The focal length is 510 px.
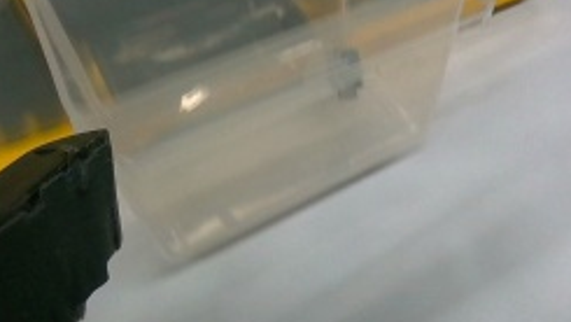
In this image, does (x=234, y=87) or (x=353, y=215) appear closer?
(x=234, y=87)

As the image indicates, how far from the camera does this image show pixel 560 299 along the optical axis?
0.184 metres

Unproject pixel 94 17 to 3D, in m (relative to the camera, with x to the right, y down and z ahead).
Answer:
(-0.068, -0.051, 0.182)

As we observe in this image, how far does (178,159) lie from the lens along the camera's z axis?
0.158 meters

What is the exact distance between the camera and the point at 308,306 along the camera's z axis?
19.2 cm

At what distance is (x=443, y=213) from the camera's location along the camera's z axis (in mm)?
210

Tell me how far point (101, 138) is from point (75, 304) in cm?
2.7

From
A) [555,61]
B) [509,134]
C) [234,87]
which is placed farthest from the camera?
[555,61]

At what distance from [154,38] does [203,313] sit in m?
0.108

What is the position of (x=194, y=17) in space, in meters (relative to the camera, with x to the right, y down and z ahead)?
(-0.036, -0.058, 0.203)

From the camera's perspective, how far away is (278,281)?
0.199 m

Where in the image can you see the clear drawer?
(255, 57)

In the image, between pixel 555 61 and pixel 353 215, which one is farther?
pixel 555 61

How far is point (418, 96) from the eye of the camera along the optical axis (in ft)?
0.649

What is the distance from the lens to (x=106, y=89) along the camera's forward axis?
21.0 centimetres

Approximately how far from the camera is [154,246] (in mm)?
213

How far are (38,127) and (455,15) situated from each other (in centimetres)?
16.9

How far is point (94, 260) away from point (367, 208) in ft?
0.479
